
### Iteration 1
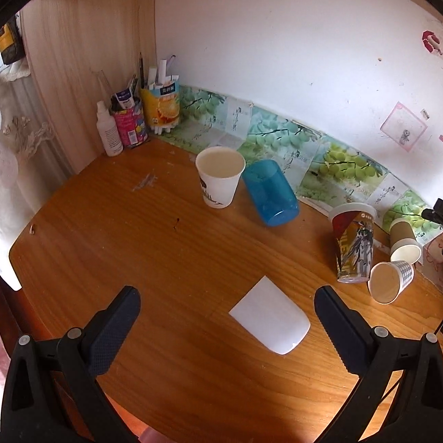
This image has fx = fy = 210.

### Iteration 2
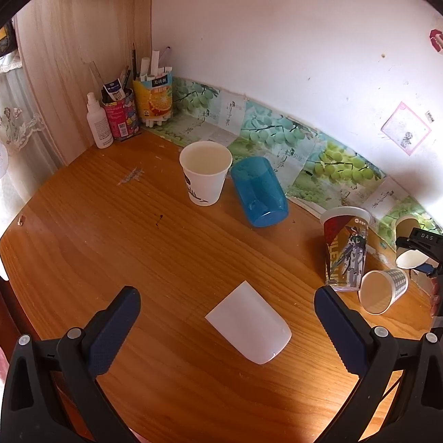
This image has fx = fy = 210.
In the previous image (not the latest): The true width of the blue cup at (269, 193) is 6.6 cm.
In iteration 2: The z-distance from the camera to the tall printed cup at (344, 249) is 25.6 cm.
